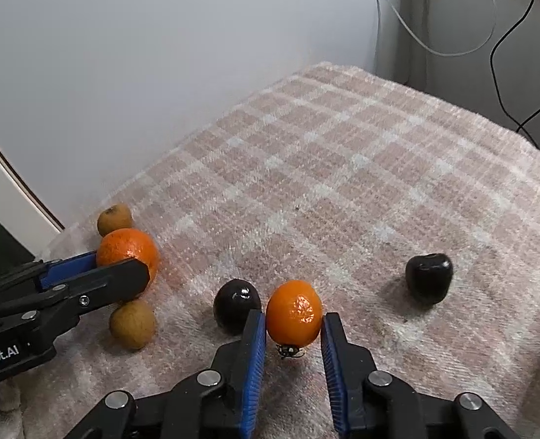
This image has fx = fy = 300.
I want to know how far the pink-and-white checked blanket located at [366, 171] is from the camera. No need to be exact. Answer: 199 mm
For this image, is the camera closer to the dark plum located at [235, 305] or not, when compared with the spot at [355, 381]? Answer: nope
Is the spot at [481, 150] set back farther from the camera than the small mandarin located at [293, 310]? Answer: yep
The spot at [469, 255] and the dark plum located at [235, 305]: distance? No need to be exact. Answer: 130 mm
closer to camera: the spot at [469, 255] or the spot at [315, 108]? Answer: the spot at [469, 255]
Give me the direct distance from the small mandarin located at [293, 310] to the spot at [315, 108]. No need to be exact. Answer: 204 mm
